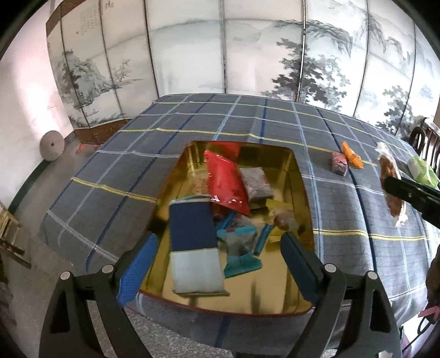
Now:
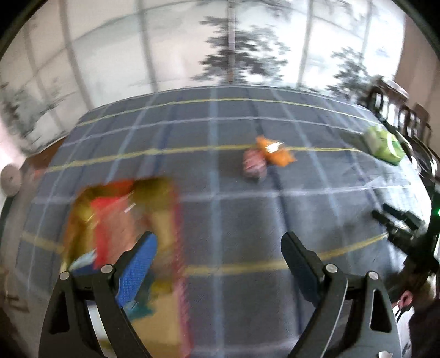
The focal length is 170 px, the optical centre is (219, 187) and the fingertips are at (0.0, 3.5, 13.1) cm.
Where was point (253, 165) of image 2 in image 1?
[340, 161]
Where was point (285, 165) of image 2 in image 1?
[358, 168]
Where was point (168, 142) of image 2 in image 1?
[264, 133]
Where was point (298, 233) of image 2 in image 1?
[370, 218]
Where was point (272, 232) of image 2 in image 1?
[355, 211]
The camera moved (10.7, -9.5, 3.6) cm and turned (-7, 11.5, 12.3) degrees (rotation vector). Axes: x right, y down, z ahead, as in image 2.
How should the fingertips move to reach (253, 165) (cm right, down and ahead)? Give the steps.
Match in image 1: (340, 161)
Lens distortion: too large to triangulate
Estimated depth ≈ 26.5 cm
Right of the camera = (x - centre x) × depth / focal length = (253 - 219) × 26.5 / 170 = 5.3 cm
Down from the camera = (y - centre y) × depth / focal length = (165 - 187) × 26.5 / 170 = -3.4 cm
From the fingertips = (right, down, depth) - fingertips = (5.3, -3.4, 26.5) - (0.0, 3.5, 13.1) = (5.3, -6.9, 13.4) cm
Would the fingertips close on that exact spot? no
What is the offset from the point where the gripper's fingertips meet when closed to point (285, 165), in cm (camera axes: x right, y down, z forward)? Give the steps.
Match in image 1: (358, 168)
Lens distortion: too large to triangulate
Estimated depth ≈ 26.6 cm
Right of the camera ≈ 11.0 cm
Down from the camera ≈ -3.7 cm
From the fingertips = (right, down, depth) - fingertips = (11.0, -3.7, 26.6) - (0.0, 3.5, 13.1) = (11.0, -7.2, 13.5) cm
Would the fingertips close on that exact spot? no
